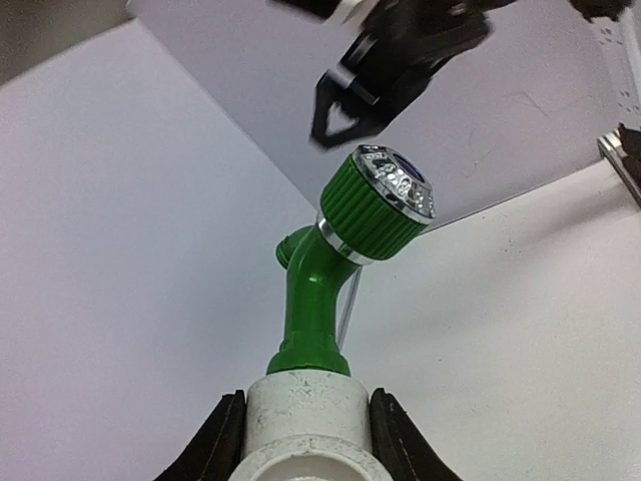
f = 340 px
[request] What is the direct line distance between the point at (x=126, y=450) and the point at (x=437, y=364) in inches? Tell me briefly.
[reply] 21.9in or so.
[request] I want to know how far the point at (x=108, y=347) is from the camera. Answer in inches. Tell me briefly.
[reply] The point at (x=108, y=347) sits about 18.0in away.
[request] quick q: the point at (x=275, y=20) farther from cam than the point at (x=81, y=338)?
[reply] yes
[request] i need the depth for the point at (x=126, y=450)
Answer in inches. Tell me briefly.
[reply] About 15.9in from the camera.
[request] Which one's nearer, the point at (x=158, y=32) or the point at (x=437, y=364)? Tell me briefly.
[reply] Should be the point at (x=437, y=364).
[request] What depth does the camera see the point at (x=310, y=205) at in inches? Tell me briefly.
[reply] The camera is 37.9in from the point at (x=310, y=205).
[request] Roughly how far is the point at (x=81, y=338) from the point at (x=310, y=205) in the actual scene in inches? Tell me briefly.
[reply] They're about 26.9in apart.
[request] how far between the point at (x=275, y=20) and the point at (x=108, y=347)
Answer in inches. Tell me briefly.
[reply] I'd say 27.8in.
